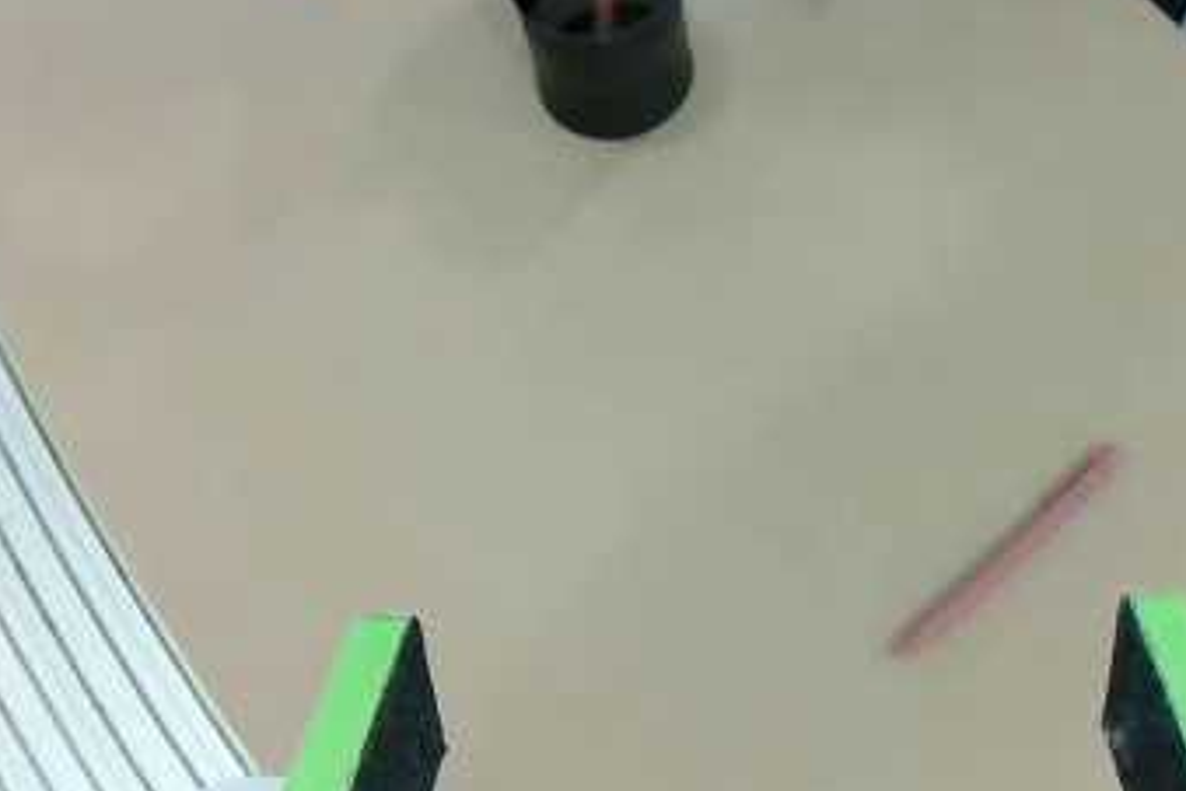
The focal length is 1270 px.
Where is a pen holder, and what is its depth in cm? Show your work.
Position in the image: (617, 85)
Edges: (524, 24), (680, 9)
Apparent size = √((680 − 524)² + (24 − 9)²) = 157 px
Real size ≈ 7.2 cm
Distance from the camera = focal length × real size / apparent size = 1270 × 7.2 / 157 = 58.2 cm
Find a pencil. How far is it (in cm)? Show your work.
Position in the image: (1107, 456)
Edges: (901, 657), (1119, 449)
Apparent size = √((1119 − 901)² + (657 − 449)²) = 301 px
Real size ≈ 14.0 cm
Distance from the camera = focal length × real size / apparent size = 1270 × 14.0 / 301 = 59.1 cm
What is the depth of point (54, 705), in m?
0.66
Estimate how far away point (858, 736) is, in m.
0.53
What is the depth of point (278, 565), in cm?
56.3
